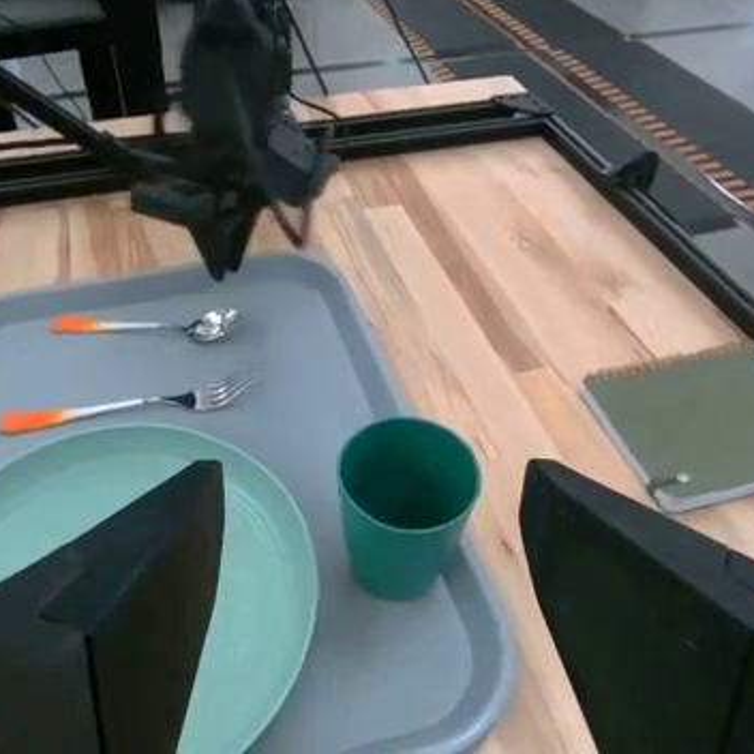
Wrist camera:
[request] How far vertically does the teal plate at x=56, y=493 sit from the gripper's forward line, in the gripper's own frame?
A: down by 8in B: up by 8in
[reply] A
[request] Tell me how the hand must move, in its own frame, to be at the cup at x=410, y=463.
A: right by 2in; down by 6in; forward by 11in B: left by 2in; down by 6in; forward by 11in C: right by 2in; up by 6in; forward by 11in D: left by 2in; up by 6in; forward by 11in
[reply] A
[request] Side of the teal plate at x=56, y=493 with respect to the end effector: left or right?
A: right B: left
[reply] B
